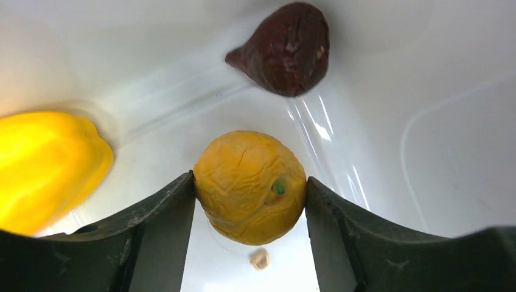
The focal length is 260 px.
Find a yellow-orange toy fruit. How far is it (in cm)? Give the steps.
Position in the image: (249, 176)
Edge pixels: (224, 134), (278, 237)
Size in pixels = sqrt((278 - 224)**2 + (237 - 134)**2) = 116 px
Actual size ~ 5.7 cm
Distance = focal length * actual size / size in pixels = 260 * 5.7 / 116 = 12.8 cm
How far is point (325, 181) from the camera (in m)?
0.184
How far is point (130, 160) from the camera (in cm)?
19.7
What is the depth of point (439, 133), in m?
0.175
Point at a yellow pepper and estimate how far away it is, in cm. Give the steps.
Position in the image: (56, 155)
Edge pixels: (56, 112), (56, 221)
Size in pixels = 221 - 112 = 109 px
Actual size ~ 6.9 cm
Distance = focal length * actual size / size in pixels = 260 * 6.9 / 109 = 16.5 cm
